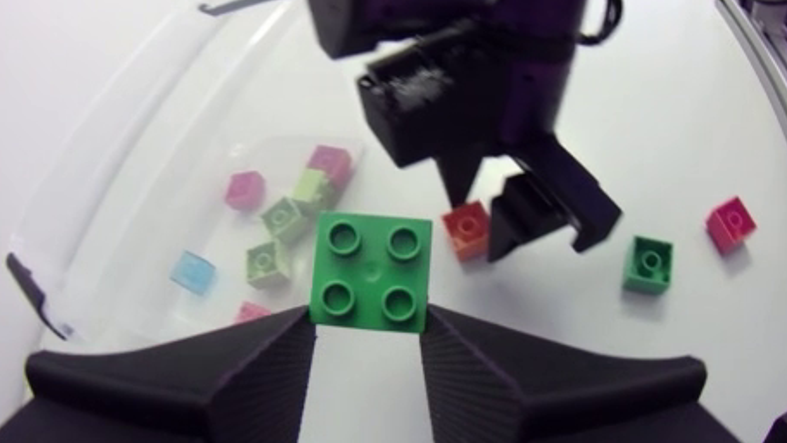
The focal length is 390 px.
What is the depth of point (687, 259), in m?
0.210
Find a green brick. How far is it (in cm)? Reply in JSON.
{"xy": [371, 266], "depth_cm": 10.5}
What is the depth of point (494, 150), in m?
0.192
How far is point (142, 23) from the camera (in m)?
0.558
